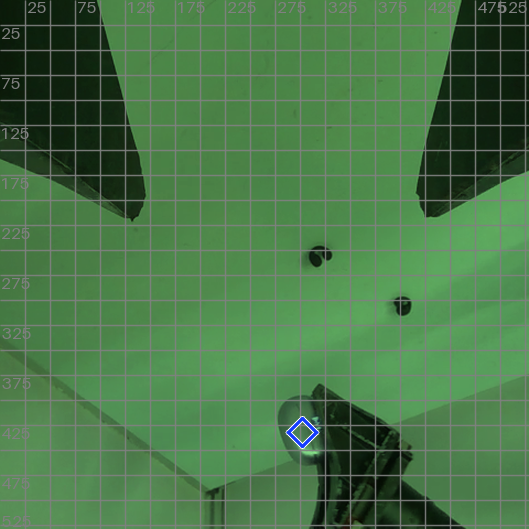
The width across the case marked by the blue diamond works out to 3.7 centimeters.
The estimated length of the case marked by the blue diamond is 6.1 centimeters.
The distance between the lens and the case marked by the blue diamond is 42.9 centimeters.
